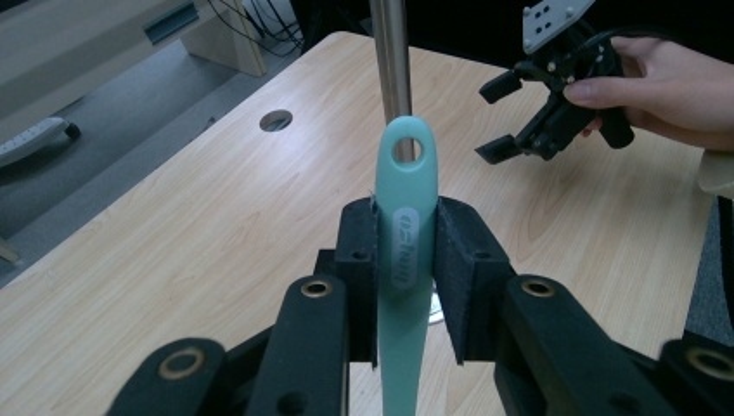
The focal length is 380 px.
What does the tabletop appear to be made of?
Wood
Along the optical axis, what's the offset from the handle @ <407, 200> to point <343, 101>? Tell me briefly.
Approximately 44.4 cm.
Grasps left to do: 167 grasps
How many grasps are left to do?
167 grasps
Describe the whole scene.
A black gripper holds a teal utensil-like handle upright in front of a light wood-grain table. A metal pole stands behind it, and a person's hand on the right holds another black gripper device. Grey flooring and some dark cables are visible beyond the table.
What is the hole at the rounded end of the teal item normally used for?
Hanging it up
